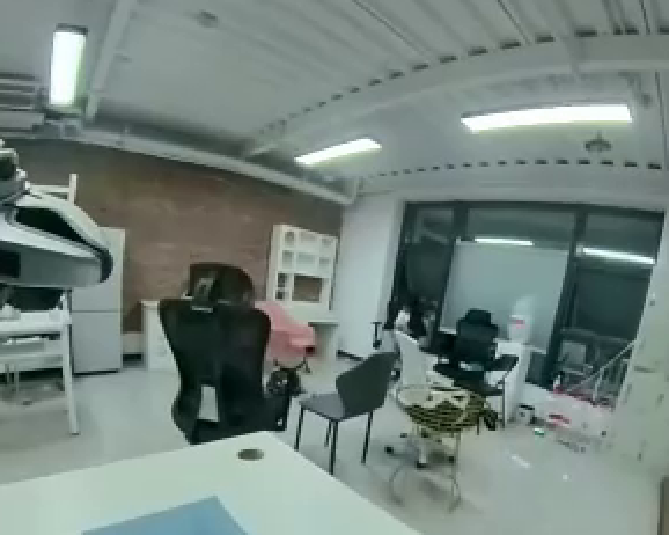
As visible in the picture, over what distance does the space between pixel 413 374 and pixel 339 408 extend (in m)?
0.520

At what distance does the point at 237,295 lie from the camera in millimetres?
1474

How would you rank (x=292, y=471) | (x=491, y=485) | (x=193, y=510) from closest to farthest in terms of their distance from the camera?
(x=193, y=510) < (x=292, y=471) < (x=491, y=485)

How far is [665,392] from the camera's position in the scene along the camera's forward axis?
194.6cm

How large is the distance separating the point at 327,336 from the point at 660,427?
4468 millimetres

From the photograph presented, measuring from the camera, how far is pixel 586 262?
3.343m

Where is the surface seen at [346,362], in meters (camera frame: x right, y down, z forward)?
(0.150, 1.401, 5.138)

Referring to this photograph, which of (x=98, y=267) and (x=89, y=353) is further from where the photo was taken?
(x=89, y=353)

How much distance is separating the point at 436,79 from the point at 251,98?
1.890 metres

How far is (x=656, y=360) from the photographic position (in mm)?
2086

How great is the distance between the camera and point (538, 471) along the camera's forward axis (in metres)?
1.991

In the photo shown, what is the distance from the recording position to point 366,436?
6.738 ft

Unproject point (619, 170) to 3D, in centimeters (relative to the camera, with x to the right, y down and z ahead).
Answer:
(275.9, -122.4, 298.6)

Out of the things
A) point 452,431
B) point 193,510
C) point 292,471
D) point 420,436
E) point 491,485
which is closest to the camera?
point 193,510

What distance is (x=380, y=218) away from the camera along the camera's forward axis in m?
5.330

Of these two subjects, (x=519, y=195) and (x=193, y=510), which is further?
(x=519, y=195)

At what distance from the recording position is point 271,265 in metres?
5.172

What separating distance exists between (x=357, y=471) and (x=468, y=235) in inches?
141.99

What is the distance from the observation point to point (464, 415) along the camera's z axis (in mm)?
1738

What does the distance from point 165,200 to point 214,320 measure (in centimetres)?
348.4

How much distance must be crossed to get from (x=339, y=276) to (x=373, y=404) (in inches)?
152.15

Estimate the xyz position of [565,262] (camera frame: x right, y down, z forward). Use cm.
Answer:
(256.3, -21.0, 350.6)
